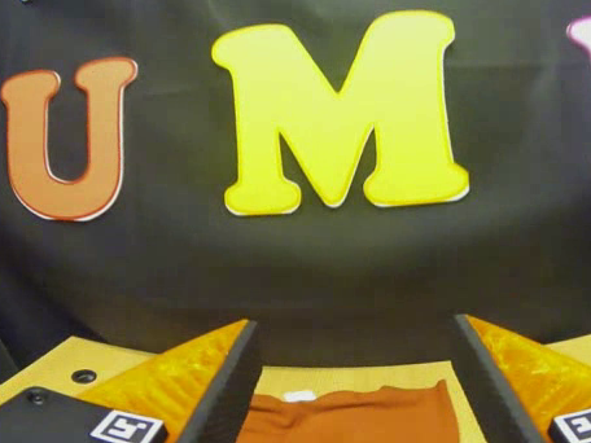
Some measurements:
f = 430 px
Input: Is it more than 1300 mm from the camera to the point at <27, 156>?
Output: No.
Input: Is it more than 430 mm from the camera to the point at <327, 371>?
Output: Yes.
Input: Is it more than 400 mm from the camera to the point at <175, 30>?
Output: Yes.
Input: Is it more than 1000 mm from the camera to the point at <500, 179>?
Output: No.
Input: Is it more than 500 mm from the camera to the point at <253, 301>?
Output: Yes.
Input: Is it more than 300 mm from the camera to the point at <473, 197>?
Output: Yes.
